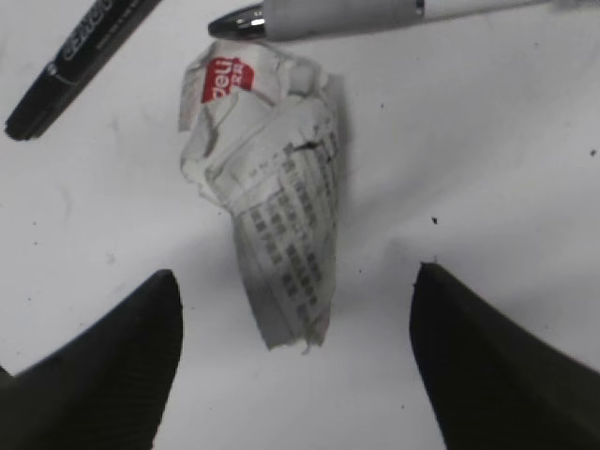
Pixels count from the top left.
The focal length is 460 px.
distance camera to the silver pen located at (337, 14): 117 mm
distance camera to the spot at pixel (377, 407): 174 mm
distance camera to the black marker located at (80, 48): 124 mm
distance camera to the spot at pixel (10, 152): 145 mm
distance camera to the spot at pixel (420, 291): 115 mm
